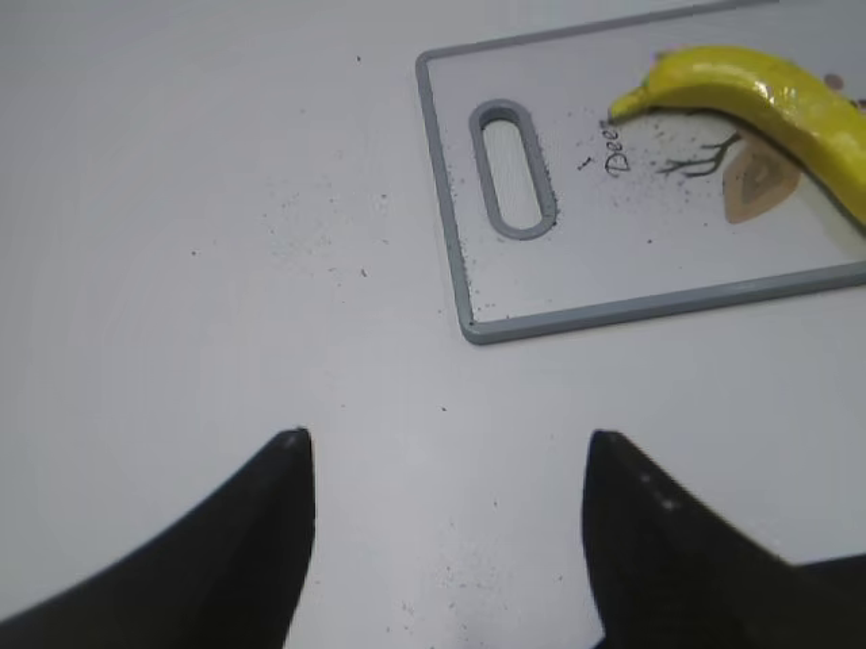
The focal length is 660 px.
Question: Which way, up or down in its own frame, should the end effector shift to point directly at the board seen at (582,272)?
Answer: Down.

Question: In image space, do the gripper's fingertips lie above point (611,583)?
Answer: Yes.

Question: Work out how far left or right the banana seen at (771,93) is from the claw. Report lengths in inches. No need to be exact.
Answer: Right 7 inches.

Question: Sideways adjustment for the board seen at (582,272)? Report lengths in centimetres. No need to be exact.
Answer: Right 8 centimetres.

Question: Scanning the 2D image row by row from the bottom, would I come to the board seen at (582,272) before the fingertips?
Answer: No.

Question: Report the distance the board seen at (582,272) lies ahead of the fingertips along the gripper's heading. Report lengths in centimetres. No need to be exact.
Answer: Approximately 25 centimetres.

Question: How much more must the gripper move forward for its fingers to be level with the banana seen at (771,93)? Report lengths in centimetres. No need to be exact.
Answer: Approximately 30 centimetres.

